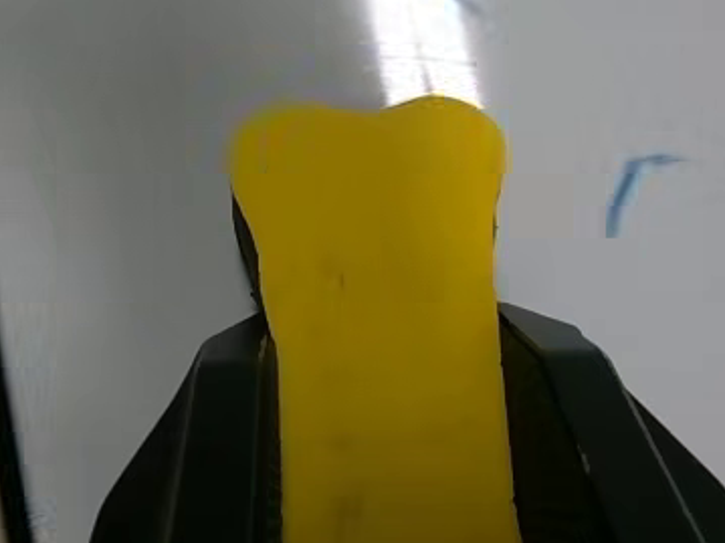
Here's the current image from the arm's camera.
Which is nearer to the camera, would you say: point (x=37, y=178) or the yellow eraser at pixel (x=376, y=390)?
yellow eraser at pixel (x=376, y=390)
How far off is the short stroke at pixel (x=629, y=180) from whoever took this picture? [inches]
5.0
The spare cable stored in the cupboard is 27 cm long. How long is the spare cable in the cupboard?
27 cm
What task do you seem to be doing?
Wiping marks off a whiteboard
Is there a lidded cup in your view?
No, there is no lidded cup in view.
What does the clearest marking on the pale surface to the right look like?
It is a short, bent blue stroke.
